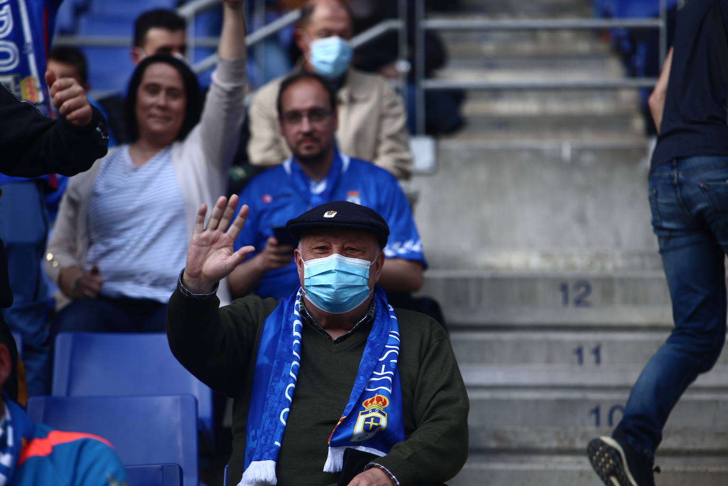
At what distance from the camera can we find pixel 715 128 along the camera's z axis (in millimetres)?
5543

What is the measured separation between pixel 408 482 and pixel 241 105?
2.87m

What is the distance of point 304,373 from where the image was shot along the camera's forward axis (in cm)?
496

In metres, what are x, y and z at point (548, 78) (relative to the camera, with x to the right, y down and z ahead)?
(1.31, -1.16, 12.86)

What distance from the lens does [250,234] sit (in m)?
7.01

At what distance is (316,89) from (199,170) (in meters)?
0.56

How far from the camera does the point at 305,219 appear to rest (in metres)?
5.08

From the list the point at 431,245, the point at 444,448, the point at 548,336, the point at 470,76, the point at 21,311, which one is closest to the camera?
the point at 444,448

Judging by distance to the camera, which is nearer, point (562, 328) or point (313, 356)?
point (313, 356)

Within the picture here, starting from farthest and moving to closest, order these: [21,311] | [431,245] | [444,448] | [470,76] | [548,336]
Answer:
1. [470,76]
2. [431,245]
3. [548,336]
4. [21,311]
5. [444,448]

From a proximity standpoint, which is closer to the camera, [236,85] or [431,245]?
[236,85]

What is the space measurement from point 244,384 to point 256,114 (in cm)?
374

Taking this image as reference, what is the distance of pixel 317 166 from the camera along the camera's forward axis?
23.5ft

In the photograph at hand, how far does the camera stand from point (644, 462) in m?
5.58

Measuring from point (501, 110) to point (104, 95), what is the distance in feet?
11.4

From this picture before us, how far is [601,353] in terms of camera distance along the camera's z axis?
7773 mm

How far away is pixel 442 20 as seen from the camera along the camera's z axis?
36.6 feet

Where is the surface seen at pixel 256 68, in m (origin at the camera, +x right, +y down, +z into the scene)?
(-0.76, -1.23, 12.87)

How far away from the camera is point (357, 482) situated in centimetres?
445

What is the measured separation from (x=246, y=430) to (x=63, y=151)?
35.9 inches

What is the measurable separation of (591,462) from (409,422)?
1.08 meters

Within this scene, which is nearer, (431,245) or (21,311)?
(21,311)

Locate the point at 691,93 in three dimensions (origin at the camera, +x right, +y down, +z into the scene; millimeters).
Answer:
(1017, -465, 5656)
